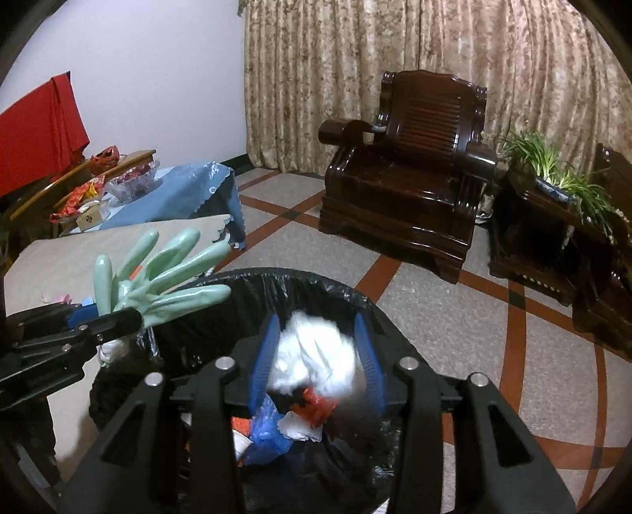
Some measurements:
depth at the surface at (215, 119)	194 cm
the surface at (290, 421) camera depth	25 cm
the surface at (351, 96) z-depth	159 cm
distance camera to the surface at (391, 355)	8 cm
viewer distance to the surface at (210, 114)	186 cm
